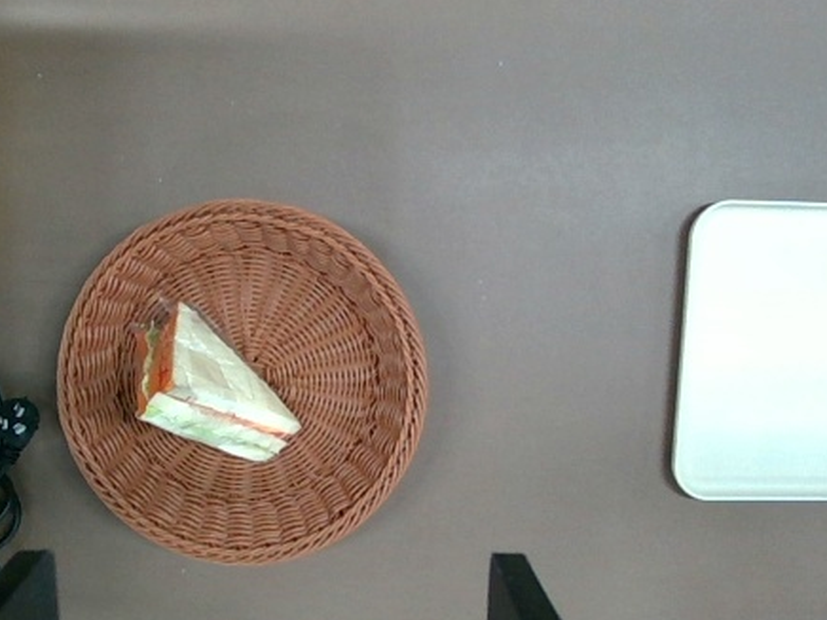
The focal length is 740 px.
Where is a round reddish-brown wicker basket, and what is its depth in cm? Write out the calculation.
Position in the image: (300, 298)
Opposite edges: (59, 382), (425, 382)
Size in the image = 425 - 59 = 366 px
Real size: about 28.8 cm
Distance = focal length * real size / size in the image = 740 * 28.8 / 366 = 58.2 cm
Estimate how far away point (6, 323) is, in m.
0.623
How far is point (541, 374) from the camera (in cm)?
64.4
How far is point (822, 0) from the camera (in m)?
0.616
